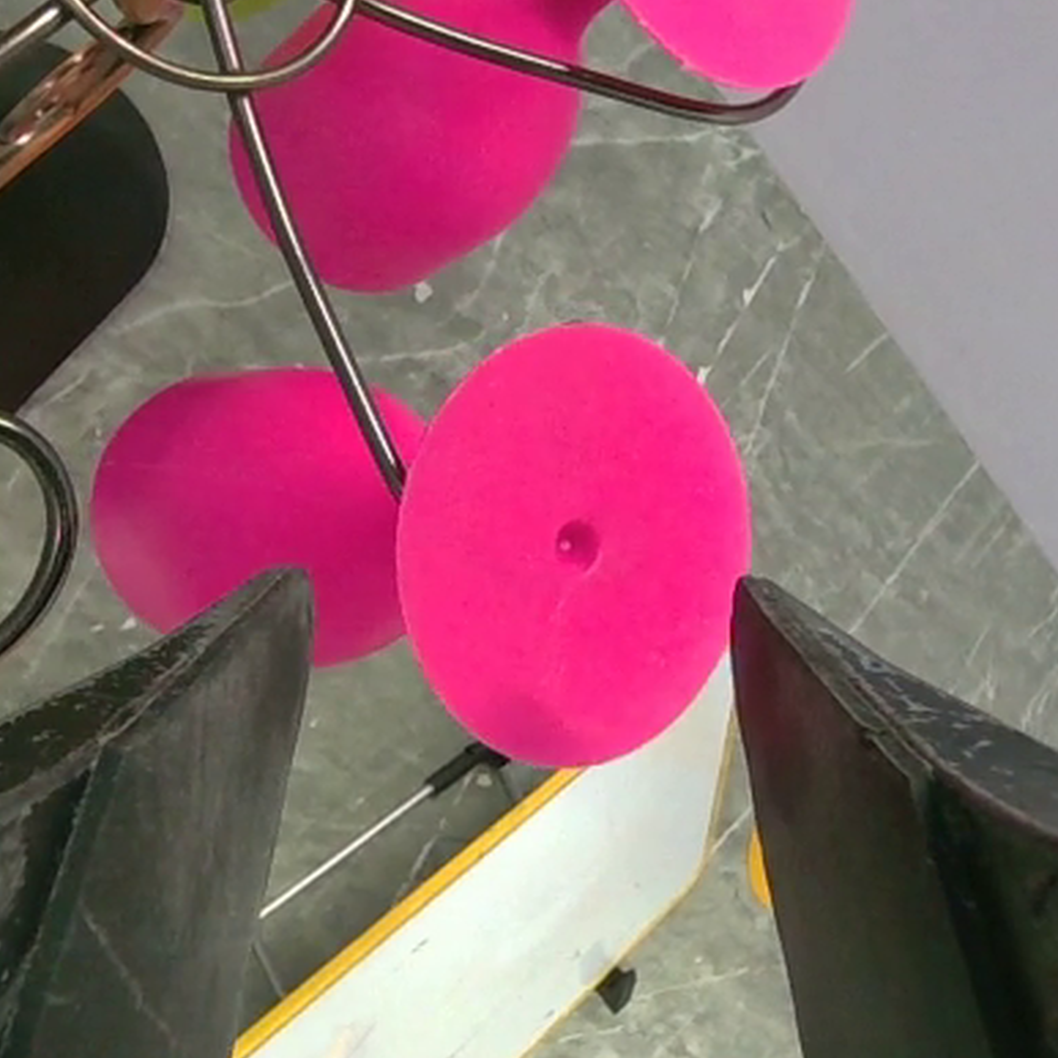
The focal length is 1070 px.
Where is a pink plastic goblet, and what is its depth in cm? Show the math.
Location: (572, 512)
Opposite edges: (574, 326), (574, 764)
Size in the image = 764 − 326 = 438 px
True size ≈ 7.2 cm
Distance = focal length × true size / size in the image = 1070 × 7.2 / 438 = 17.6 cm
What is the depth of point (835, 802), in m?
0.099
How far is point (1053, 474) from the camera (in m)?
0.827
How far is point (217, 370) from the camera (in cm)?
49.1
